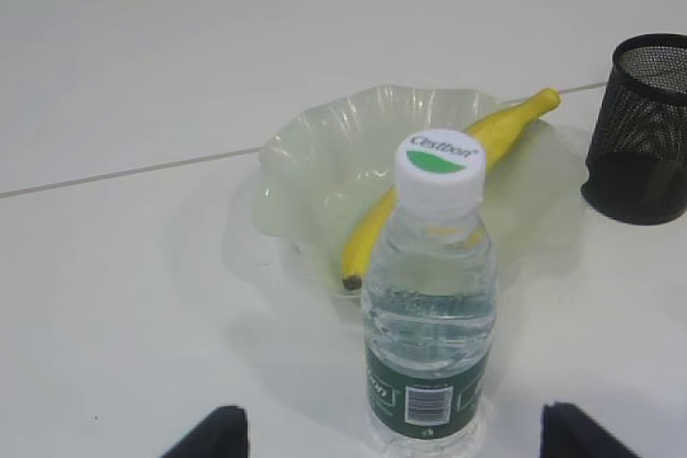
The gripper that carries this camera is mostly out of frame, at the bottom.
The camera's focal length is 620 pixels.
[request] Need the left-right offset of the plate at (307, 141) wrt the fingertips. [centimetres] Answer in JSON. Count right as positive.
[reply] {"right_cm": -5.8}
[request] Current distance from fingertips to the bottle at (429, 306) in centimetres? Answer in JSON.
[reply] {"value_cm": 12.7}
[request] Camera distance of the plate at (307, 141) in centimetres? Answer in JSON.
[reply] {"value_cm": 44.1}
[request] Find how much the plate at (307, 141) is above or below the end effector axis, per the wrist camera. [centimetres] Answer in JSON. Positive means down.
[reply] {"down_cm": -0.8}
